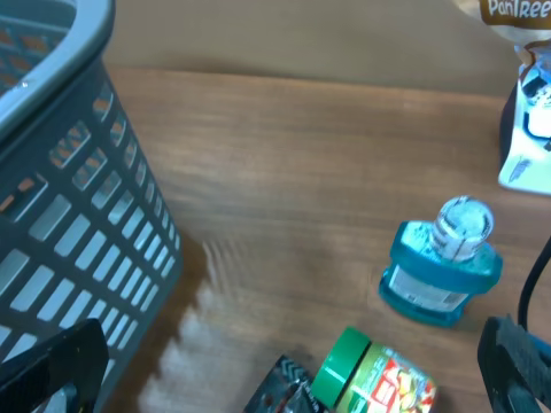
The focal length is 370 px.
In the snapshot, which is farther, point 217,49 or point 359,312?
point 217,49

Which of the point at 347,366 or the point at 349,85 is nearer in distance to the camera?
the point at 347,366

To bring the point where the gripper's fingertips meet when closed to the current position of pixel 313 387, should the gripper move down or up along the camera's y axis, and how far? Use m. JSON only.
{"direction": "down", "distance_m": 0.111}

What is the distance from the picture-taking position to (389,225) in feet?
1.371

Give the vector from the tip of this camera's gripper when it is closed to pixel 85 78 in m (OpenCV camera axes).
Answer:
(-0.106, -0.103, 0.110)

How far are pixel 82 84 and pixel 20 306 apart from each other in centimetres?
12.9

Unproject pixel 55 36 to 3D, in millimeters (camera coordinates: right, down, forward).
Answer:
(-150, -116, 259)

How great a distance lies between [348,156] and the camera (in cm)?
47.9

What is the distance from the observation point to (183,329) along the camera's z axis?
1.270ft

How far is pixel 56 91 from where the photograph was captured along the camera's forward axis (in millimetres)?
175

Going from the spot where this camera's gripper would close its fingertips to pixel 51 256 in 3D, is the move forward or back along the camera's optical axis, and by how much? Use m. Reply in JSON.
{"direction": "forward", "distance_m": 0.129}

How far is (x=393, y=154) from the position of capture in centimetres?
47.1

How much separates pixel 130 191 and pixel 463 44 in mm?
437

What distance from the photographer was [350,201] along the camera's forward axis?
442 millimetres

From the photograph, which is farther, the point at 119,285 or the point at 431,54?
the point at 431,54

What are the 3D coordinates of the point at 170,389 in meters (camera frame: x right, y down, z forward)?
(-0.100, 0.174, 0.358)

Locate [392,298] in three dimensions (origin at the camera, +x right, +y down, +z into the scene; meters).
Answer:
(0.111, 0.087, 0.347)

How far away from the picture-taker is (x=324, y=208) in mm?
442

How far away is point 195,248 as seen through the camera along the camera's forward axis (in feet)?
1.434

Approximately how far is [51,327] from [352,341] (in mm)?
215

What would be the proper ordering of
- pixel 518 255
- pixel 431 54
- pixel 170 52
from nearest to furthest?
pixel 518 255, pixel 431 54, pixel 170 52

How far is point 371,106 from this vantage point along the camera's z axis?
20.49 inches

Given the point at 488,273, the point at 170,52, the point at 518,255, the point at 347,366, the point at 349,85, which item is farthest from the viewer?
the point at 170,52

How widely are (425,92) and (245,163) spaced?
27.7 cm

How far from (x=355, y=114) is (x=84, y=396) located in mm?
489

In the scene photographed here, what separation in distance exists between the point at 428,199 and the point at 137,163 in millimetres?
320

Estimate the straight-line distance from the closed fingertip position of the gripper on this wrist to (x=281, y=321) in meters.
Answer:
0.294
